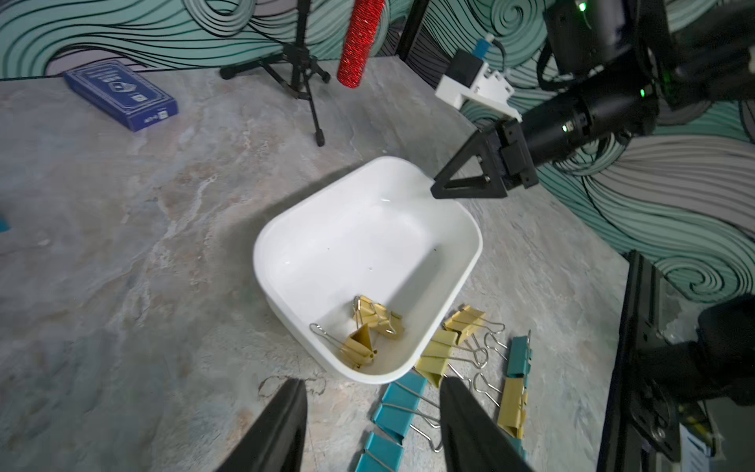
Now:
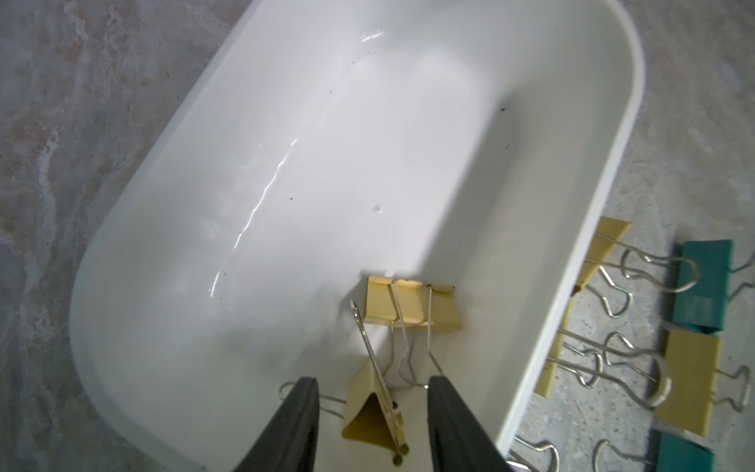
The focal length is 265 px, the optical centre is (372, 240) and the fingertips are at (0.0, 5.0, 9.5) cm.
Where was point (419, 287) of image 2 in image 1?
[385, 310]
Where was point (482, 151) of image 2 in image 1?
[423, 263]
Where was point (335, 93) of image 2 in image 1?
[360, 214]
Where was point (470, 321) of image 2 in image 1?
[406, 334]
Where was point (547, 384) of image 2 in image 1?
[440, 370]
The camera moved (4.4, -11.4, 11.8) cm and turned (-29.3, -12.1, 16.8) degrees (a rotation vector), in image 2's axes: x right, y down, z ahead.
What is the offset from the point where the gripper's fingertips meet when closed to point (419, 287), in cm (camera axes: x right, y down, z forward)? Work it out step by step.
In image 1: (385, 310)
Lens distortion: small
Corrected for the turn = (385, 310) rotated by (29.3, 12.1, -16.8) degrees = (443, 157)
Parallax in y = 157 - 287 = -130 px
Pixels from centre = 157 - 240 = -83 px
Depth = (focal length * move down - pixels from centre * move ahead) / parallax = (265 * (-11.4) - (-83) * 11.8) / (-130) = (-3021 - (-979.4)) / (-130) = -2041.6 / (-130) = 15.7 cm
Right of the camera: about 2.8 cm
Down from the camera: about 2.6 cm
Offset = (right, down, depth) - fingertips = (2.8, 2.6, 15.7) - (0.0, 5.0, 9.5) = (2.8, -2.4, 6.2) cm
Between the fingers? no
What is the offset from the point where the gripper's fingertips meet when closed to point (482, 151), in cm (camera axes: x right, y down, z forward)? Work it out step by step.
In image 1: (423, 263)
Lens distortion: small, but non-square pixels can throw off triangulation
Depth: about 17.2 cm
Right of the camera: about 7.2 cm
Down from the camera: about -5.4 cm
Offset = (right, down, depth) - fingertips = (7.2, -5.4, 17.2) - (0.0, 5.0, 9.5) = (7.2, -10.4, 7.7) cm
Between the fingers? no
